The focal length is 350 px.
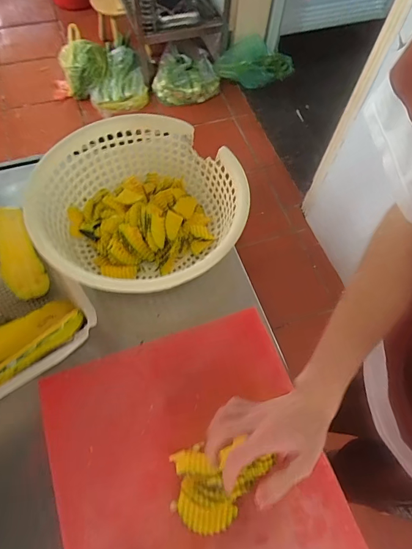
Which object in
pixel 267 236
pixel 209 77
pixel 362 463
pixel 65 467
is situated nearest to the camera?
pixel 65 467

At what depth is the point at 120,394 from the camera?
0.505 metres

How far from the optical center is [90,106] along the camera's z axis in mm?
2295

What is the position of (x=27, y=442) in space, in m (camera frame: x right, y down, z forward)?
(-0.265, 0.250, 0.516)

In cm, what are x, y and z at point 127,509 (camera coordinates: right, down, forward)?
(-10.1, 30.2, 44.5)

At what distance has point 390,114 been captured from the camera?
35.2cm

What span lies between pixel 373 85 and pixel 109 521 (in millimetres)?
1321

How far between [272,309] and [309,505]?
129.0 centimetres

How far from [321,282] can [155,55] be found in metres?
1.897

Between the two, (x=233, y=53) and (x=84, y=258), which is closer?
(x=84, y=258)

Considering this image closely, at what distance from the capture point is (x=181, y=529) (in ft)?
1.441

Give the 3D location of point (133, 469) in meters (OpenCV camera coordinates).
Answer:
(-0.098, 0.263, 0.469)

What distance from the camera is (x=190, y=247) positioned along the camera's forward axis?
63.8cm

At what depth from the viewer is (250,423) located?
0.398m

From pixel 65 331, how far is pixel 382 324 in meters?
0.409

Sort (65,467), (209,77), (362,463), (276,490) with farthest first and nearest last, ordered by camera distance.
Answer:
(209,77), (362,463), (65,467), (276,490)

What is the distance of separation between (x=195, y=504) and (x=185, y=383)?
152 millimetres

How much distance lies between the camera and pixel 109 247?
596 millimetres

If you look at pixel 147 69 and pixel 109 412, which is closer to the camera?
pixel 109 412

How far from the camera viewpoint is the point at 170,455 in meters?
0.472

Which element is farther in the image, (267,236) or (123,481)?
(267,236)

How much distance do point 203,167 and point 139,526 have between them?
0.577m

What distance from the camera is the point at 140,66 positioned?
92.38 inches
